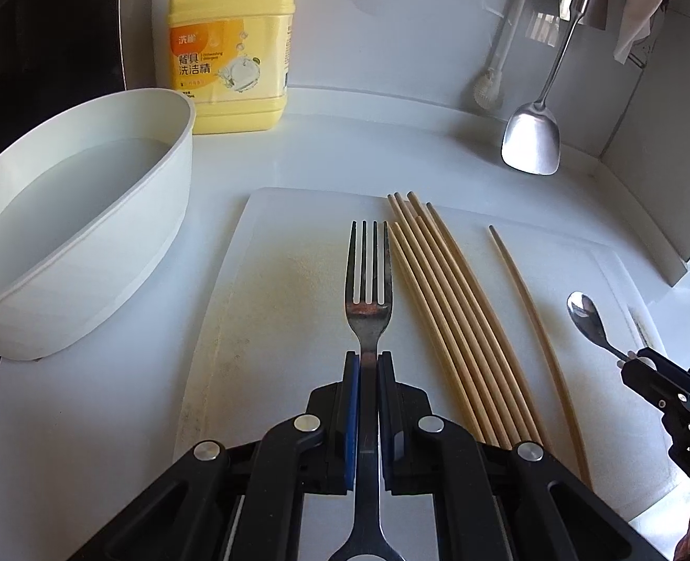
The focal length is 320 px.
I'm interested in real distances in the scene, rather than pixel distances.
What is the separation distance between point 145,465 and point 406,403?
0.14 meters

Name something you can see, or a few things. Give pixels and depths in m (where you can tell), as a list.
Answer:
- yellow dish soap bottle (232,45): 0.250 m
- spoon (585,312): 0.196 m
- white cutting board (274,297): 0.187 m
- white basin (69,244)
- steel spatula (531,139): 0.334 m
- steel fork (369,320): 0.143 m

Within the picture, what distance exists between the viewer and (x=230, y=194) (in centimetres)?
26.1

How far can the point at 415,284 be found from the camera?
197 millimetres

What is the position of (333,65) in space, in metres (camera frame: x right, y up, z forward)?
(-0.020, 0.277, 0.348)

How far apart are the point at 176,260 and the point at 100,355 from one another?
0.287 ft

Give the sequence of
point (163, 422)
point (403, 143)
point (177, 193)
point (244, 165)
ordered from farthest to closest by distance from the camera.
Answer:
point (403, 143)
point (244, 165)
point (177, 193)
point (163, 422)

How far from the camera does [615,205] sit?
388 millimetres

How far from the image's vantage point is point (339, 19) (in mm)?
299

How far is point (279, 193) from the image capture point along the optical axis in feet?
0.83

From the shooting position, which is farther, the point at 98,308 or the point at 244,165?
the point at 244,165

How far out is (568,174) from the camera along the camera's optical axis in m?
0.41

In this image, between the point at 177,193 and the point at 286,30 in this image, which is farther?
the point at 286,30

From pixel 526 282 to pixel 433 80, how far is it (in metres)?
0.31

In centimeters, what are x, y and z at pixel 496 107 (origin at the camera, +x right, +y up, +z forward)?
(20.9, 24.4, 36.8)

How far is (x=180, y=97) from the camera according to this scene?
221 mm

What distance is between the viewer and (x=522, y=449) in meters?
0.06

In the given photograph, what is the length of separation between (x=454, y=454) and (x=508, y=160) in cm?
40.2
